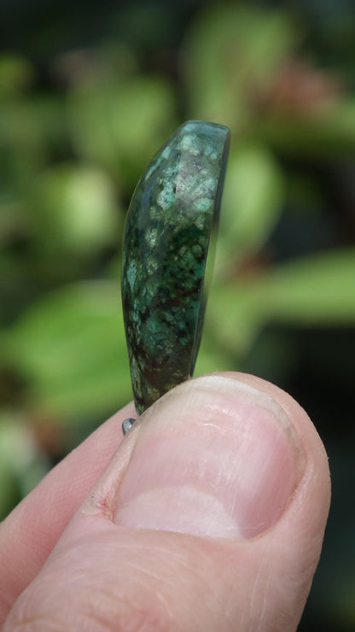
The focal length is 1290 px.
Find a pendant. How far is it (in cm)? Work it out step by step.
Position in the image: (171, 256)
Edge pixels: (132, 420), (194, 120)
Apparent size = √((194 - 132)² + (420 - 120)²) = 306 px
Actual size ≈ 2.5 cm
Distance from the camera = focal length × actual size / apparent size = 1290 × 2.5 / 306 = 10.5 cm
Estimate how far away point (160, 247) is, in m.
0.104
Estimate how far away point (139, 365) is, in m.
0.110
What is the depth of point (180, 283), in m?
0.105
